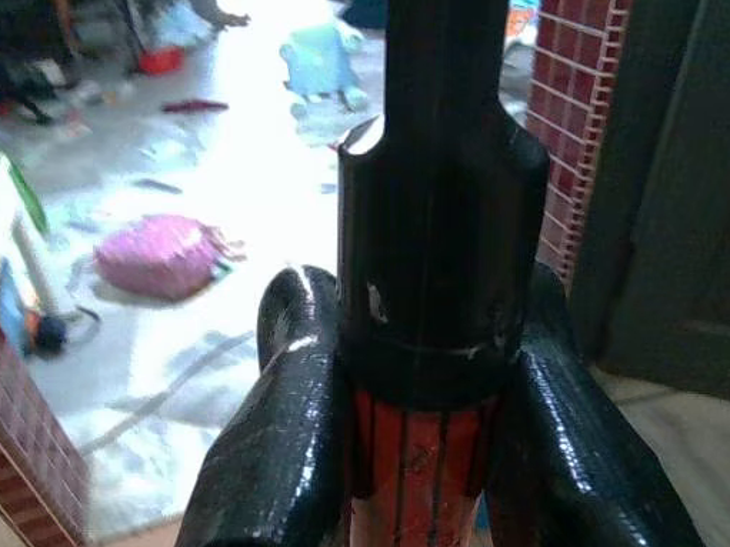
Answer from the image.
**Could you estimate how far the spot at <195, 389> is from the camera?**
about 117.1 cm

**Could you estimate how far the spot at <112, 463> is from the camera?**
about 103.5 cm

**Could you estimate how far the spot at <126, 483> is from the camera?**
about 100.0 cm

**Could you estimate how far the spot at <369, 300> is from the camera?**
about 6.6 cm

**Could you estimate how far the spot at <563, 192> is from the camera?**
about 93.2 cm

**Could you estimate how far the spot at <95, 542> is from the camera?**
about 91.4 cm

